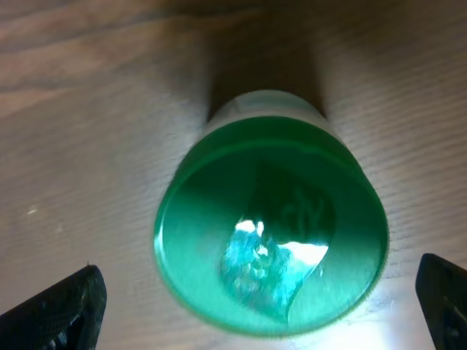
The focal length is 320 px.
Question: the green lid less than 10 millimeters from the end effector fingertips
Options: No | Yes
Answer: No

